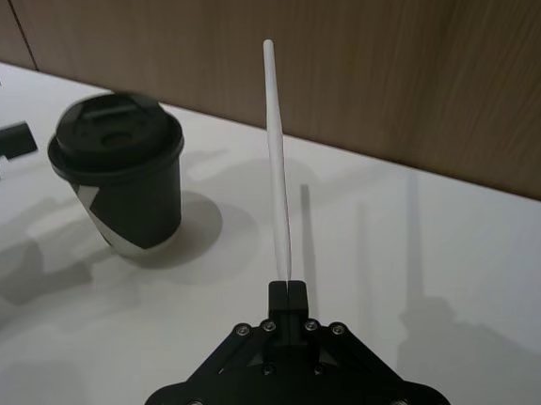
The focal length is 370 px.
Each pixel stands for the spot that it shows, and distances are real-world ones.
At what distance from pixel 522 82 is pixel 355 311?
245 millimetres

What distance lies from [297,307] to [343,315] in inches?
3.61

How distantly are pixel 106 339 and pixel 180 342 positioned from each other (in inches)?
1.78

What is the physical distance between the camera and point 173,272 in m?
0.256

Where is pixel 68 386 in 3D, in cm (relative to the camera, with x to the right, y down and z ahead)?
(-11.6, 10.6, 20.6)

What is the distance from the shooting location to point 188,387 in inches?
4.32

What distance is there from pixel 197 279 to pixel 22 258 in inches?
5.07

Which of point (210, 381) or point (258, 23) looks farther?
point (258, 23)

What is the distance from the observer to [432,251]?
0.887ft

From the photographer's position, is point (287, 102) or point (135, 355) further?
point (287, 102)

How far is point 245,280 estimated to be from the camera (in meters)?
0.253

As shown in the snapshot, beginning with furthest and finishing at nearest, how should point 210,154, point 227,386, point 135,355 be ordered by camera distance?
point 210,154 > point 135,355 > point 227,386

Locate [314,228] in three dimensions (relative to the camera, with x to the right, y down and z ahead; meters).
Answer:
(0.033, 0.020, 0.276)

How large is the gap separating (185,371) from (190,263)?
73 mm

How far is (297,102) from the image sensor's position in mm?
418

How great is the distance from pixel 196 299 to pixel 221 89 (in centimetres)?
28.7

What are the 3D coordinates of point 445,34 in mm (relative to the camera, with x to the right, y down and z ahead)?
(146, -141, 312)

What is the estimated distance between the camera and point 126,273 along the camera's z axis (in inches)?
9.94

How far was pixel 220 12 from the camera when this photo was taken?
1.247 ft

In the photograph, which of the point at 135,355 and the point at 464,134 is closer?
the point at 135,355

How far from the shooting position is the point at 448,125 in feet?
1.200

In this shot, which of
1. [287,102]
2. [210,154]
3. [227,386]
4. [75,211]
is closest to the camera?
[227,386]

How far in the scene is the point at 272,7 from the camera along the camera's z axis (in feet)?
1.164
